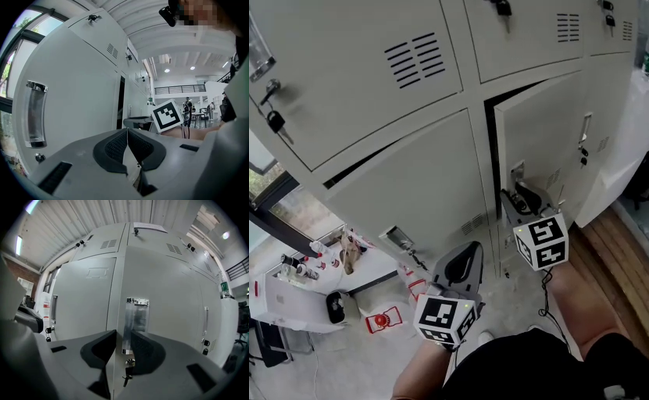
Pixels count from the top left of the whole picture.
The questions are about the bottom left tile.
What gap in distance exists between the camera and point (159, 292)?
12.5 cm

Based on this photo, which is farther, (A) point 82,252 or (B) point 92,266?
(A) point 82,252

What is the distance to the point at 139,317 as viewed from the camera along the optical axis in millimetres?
113

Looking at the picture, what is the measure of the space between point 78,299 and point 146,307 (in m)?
0.189

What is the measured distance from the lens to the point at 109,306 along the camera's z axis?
0.474ft

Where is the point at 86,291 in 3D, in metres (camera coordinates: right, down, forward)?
(-0.109, -0.028, 0.153)

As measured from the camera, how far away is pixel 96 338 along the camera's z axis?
0.064 m

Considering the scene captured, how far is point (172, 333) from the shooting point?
106mm

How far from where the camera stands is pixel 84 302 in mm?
148

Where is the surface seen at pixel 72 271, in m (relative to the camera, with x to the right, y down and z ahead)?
(-0.202, -0.119, 0.173)

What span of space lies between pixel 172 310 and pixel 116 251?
256 millimetres

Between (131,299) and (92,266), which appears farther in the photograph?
(92,266)

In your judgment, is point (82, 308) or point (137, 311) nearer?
point (137, 311)

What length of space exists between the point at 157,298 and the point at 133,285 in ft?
0.203

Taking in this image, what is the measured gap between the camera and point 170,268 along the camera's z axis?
142 millimetres

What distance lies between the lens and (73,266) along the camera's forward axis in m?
0.178

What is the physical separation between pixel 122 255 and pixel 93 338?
0.230m
